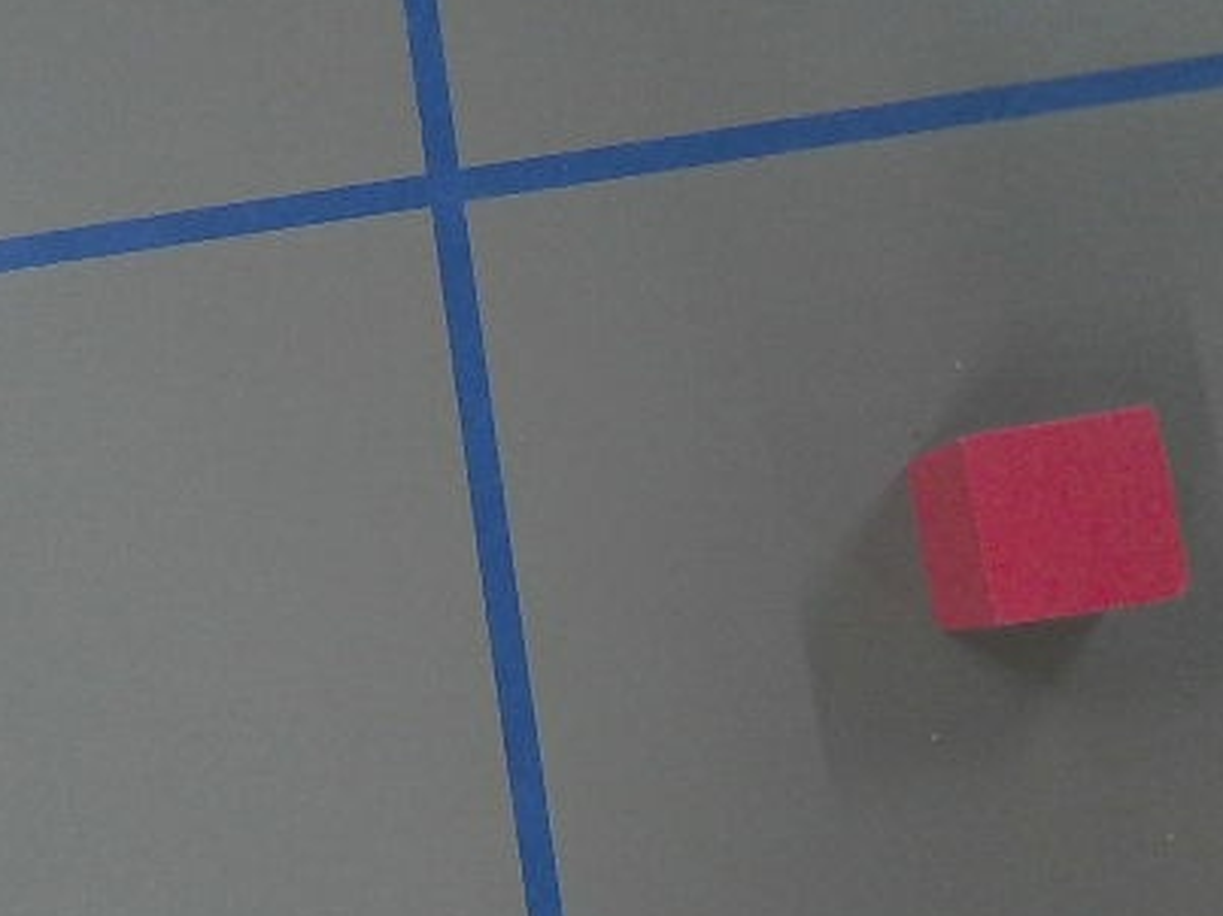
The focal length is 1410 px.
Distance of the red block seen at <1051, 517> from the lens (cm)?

Approximately 35.3 centimeters.

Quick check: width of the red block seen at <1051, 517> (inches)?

About 2.7 inches across.

